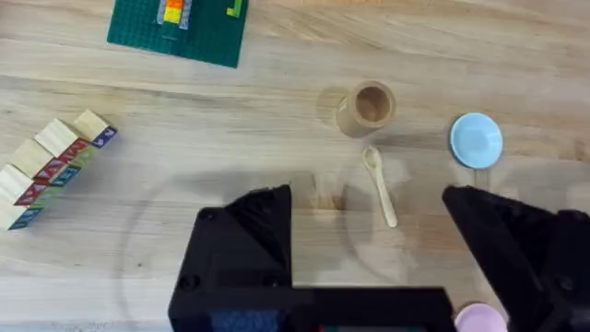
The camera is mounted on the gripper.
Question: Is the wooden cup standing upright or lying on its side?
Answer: The wooden cup is standing upright.

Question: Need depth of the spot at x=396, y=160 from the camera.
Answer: 45.8 cm

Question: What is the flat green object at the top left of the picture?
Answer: A toy brick baseplate

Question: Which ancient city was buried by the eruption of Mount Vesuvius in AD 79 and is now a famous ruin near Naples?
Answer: Pompeii

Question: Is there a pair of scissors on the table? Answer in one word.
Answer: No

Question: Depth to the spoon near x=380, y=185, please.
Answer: 44.8 cm

